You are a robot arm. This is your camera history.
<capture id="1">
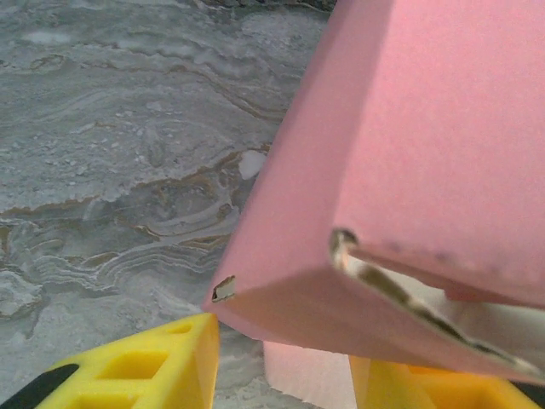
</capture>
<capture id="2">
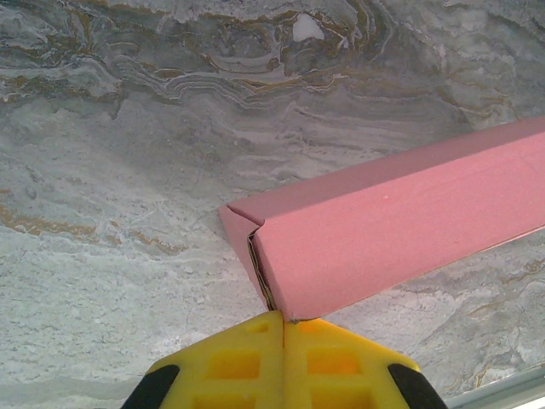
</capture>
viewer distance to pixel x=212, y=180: 21.2 centimeters
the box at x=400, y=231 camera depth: 9.6 centimeters
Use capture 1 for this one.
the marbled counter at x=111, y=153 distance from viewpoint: 19.1 centimeters
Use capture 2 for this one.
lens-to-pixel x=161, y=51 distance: 20.0 centimeters
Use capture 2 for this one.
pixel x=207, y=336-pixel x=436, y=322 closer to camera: pixel x=207, y=336
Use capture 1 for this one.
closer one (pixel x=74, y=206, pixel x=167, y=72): pixel x=74, y=206
